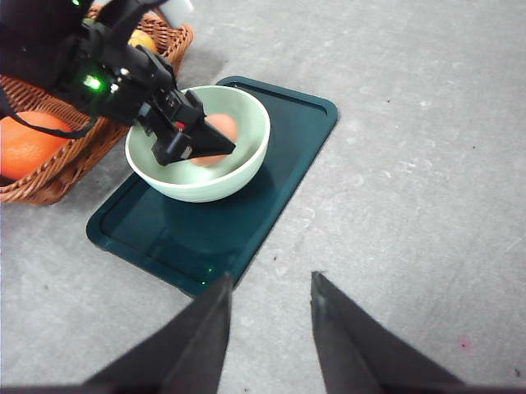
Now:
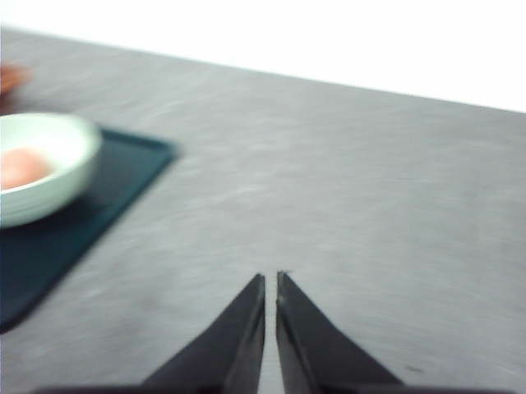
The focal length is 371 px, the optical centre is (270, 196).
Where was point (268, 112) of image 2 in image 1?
[440, 50]
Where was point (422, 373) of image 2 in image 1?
out of view
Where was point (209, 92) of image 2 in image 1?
[369, 22]
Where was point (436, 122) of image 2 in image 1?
out of view
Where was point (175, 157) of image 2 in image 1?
[339, 119]
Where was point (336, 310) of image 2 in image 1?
[515, 322]
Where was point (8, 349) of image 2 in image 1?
hidden
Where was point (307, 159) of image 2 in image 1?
[489, 122]
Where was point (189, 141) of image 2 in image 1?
[352, 96]
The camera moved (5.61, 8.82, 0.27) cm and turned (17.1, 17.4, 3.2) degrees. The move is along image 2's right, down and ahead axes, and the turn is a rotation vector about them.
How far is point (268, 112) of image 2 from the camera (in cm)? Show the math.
Match in image 1: (440, 50)
Lens distortion: small
Without the rotation = (440, 50) rotated by (-17.1, -17.4, -3.2) degrees = (306, 170)
Disparity in y = 170 - 112 = 58 px
Pixels from centre = 170 - 196 = -26 px
Depth = (focal length * move down - pixels from centre * move ahead) / disparity = (371 * 8.82 - (-26) * 0.27) / 58 = (3272.22 - (-7.02)) / 58 = 3279.24 / 58 = 56.5 cm
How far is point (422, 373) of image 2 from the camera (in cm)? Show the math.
Match in image 1: out of view, so can't triangulate
Estimated depth ~ 25.5 cm
